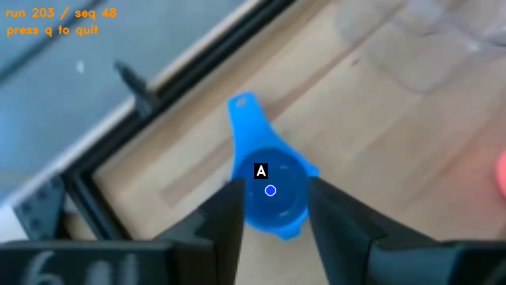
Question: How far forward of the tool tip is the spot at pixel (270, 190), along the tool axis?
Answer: approximately 11.9 centimeters

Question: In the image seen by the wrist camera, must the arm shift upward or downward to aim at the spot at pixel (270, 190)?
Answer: down

